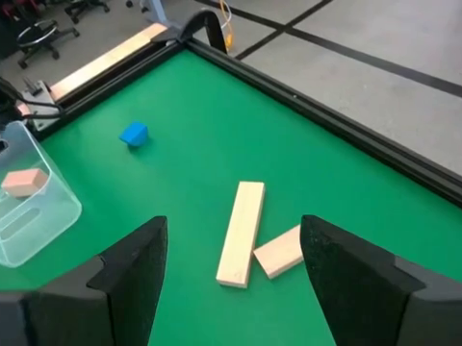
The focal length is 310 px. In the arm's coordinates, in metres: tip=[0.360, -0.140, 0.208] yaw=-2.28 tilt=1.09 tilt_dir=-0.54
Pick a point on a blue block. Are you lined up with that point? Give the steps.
Blue block: pixel (134, 134)
Spot straight below the gripper: below the picture
Error right in the picture ≈ -0.179 m
Error up in the picture ≈ 0.299 m
Picture right, in the arm's axes = (cos(yaw), sin(yaw)) = (cos(-2.28), sin(-2.28)) = (-0.651, -0.759)
Picture up, in the arm's axes = (-sin(yaw), cos(yaw)) = (0.759, -0.651)
Move = error right × picture right + error up × picture up = -0.179 × (-0.651, -0.759) + 0.299 × (0.759, -0.651) = (0.343, -0.059) m
New position = tip + move = (0.360, -0.140) + (0.343, -0.059) = (0.703, -0.199) m
Distance to move = √(0.343² + (-0.059)²) = 0.348 m
Lined up (within 0.02 m)? 0.348 ≥ 0.02, so no
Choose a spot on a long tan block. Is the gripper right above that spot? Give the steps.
Long tan block: pixel (242, 232)
Spot straight below the gripper: below the picture
Error right in the picture ≈ -0.030 m
Error up in the picture ≈ 0.110 m
Picture right, in the arm's axes = (cos(yaw), sin(yaw)) = (cos(-2.28), sin(-2.28)) = (-0.651, -0.759)
Picture up, in the arm's axes = (-sin(yaw), cos(yaw)) = (0.759, -0.651)
Move = error right × picture right + error up × picture up = -0.030 × (-0.651, -0.759) + 0.110 × (0.759, -0.651) = (0.103, -0.049) m
New position = tip + move = (0.360, -0.140) + (0.103, -0.049) = (0.463, -0.189) m
Distance to move = √(0.103² + (-0.049)²) = 0.114 m
Lined up (within 0.02 m)? 0.114 ≥ 0.02, so no
